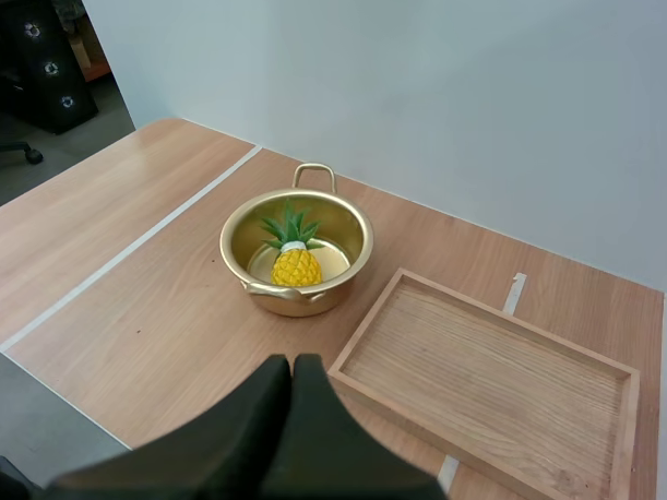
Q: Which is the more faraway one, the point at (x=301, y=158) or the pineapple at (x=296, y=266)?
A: the point at (x=301, y=158)
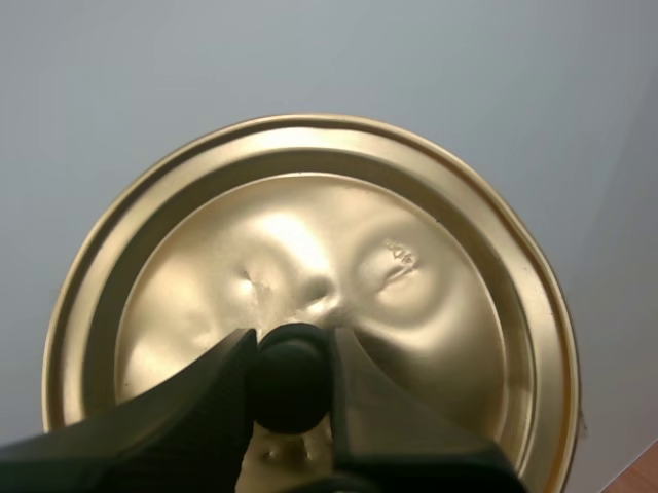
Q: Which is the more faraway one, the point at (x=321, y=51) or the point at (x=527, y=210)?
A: the point at (x=527, y=210)
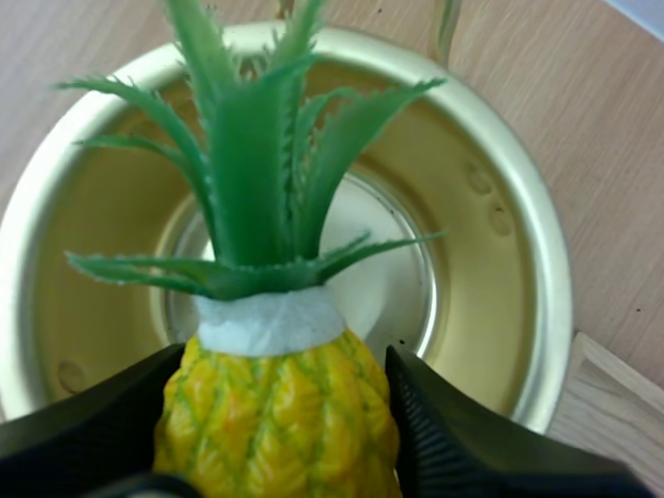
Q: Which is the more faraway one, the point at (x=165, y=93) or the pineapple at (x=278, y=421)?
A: the point at (x=165, y=93)
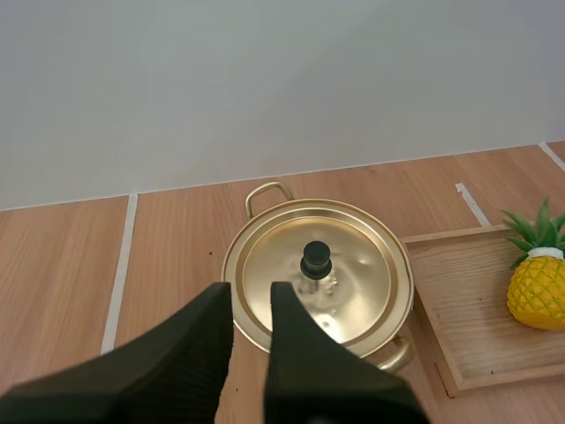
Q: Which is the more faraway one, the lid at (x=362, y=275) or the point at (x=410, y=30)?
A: the point at (x=410, y=30)
